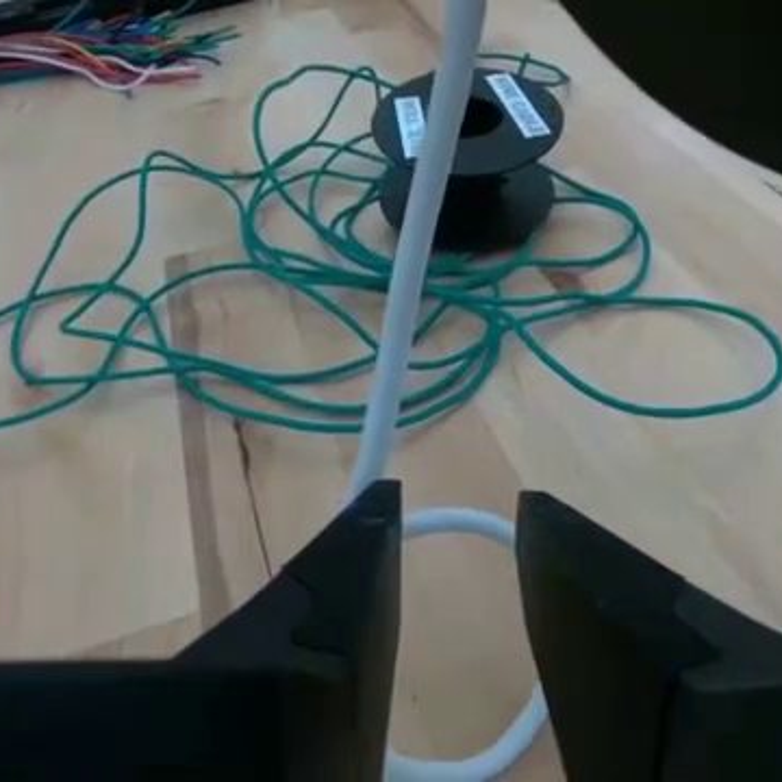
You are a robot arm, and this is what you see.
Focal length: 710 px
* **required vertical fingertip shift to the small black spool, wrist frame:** Up: 1.2 inches.
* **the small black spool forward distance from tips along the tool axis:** 6.8 inches.
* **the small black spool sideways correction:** Right: 1.0 inches.
